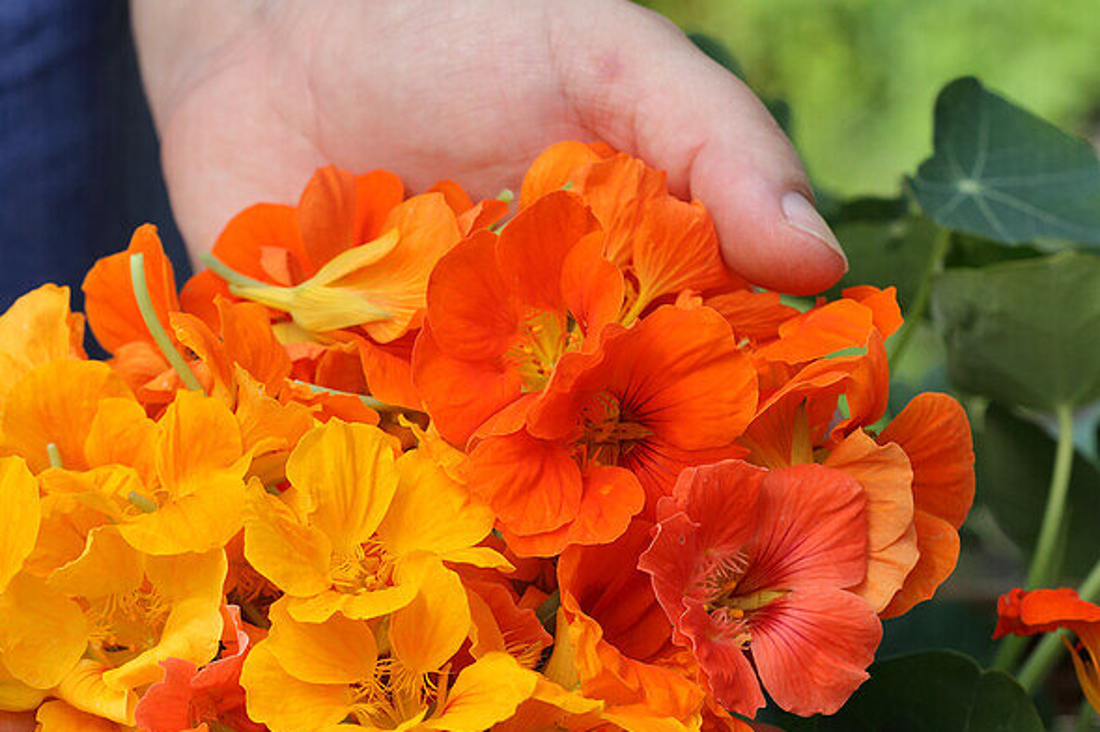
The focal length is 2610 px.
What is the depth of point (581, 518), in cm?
37.5
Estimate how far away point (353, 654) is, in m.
0.37
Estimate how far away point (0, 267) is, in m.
0.61
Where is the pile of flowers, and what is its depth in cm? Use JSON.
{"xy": [419, 572], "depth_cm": 36.9}
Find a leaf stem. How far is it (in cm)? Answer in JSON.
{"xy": [1046, 527], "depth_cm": 48.4}
